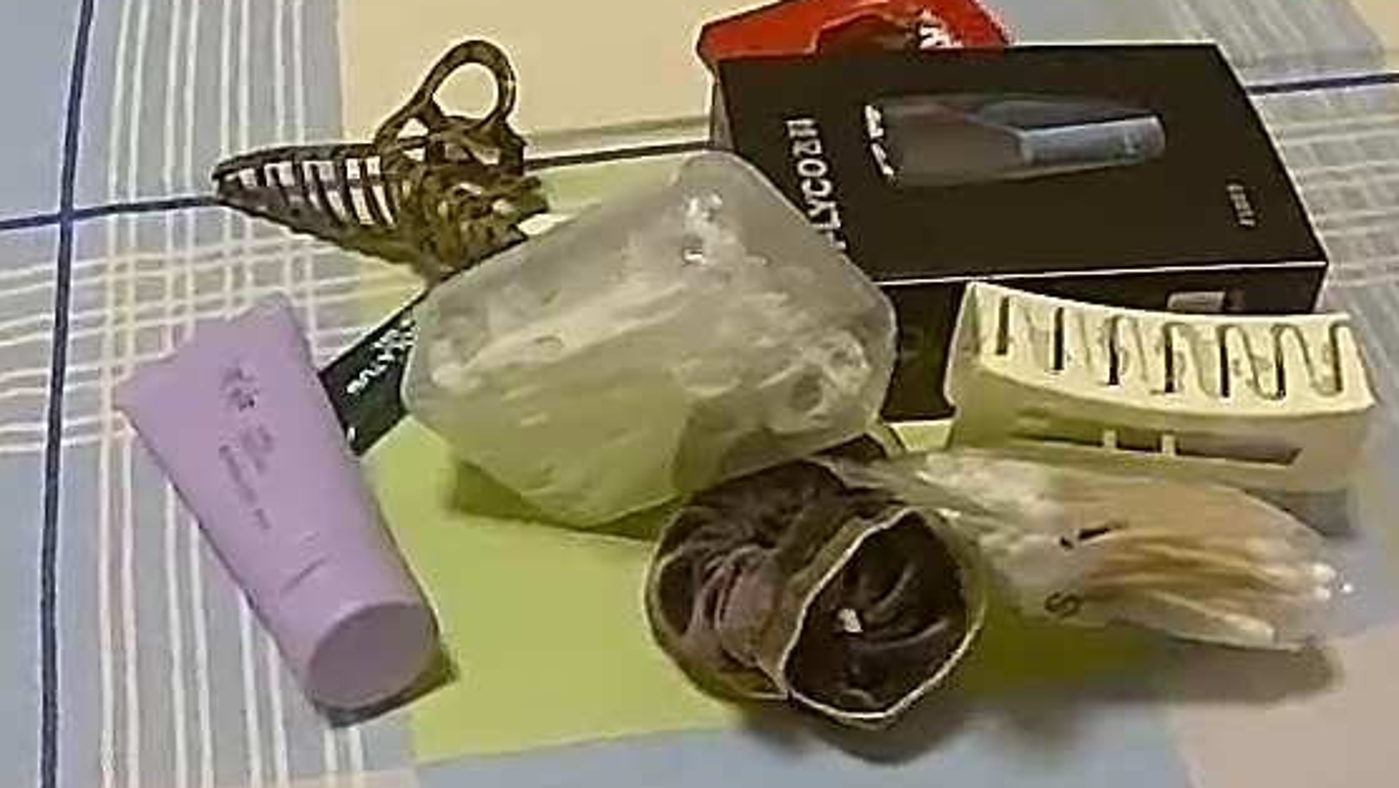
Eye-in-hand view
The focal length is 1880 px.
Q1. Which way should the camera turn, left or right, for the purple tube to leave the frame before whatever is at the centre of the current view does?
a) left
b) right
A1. b) right

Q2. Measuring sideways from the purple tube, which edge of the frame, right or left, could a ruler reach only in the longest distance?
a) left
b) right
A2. b) right

